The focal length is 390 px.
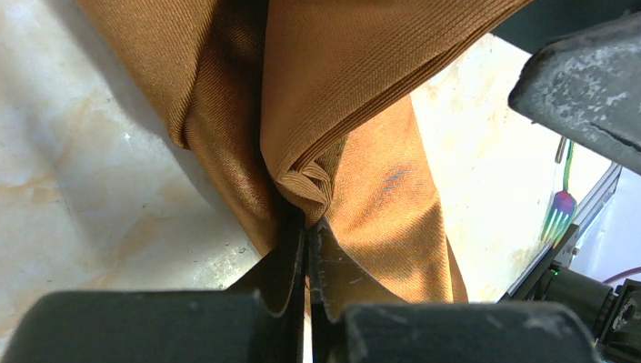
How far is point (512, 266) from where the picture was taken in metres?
0.39

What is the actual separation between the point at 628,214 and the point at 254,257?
74.3 cm

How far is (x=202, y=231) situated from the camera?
0.415ft

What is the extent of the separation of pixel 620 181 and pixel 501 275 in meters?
0.44

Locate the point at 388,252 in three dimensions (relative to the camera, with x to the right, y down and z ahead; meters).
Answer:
(0.032, 0.033, 0.188)

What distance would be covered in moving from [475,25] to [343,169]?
86 mm

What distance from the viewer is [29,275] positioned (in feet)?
0.31

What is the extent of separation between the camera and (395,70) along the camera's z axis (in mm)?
79

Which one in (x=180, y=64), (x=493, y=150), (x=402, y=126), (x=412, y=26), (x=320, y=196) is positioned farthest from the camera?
(x=493, y=150)

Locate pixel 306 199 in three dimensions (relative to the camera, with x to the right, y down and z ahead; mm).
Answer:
(-4, 6, 123)

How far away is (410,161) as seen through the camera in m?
0.18

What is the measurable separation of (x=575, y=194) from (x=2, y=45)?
0.55 m

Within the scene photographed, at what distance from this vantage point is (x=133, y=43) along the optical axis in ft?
0.29

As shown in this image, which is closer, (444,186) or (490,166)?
(444,186)

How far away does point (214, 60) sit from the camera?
107mm

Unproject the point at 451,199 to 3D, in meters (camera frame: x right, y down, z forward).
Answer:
(0.081, 0.011, 0.246)

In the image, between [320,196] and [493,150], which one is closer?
[320,196]

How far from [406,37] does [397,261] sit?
0.14 meters

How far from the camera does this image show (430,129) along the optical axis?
0.20 m

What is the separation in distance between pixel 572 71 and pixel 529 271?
1.396 ft

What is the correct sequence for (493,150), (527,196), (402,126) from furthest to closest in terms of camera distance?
(527,196) → (493,150) → (402,126)

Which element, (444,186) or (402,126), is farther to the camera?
(444,186)

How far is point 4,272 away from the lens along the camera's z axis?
0.09 metres
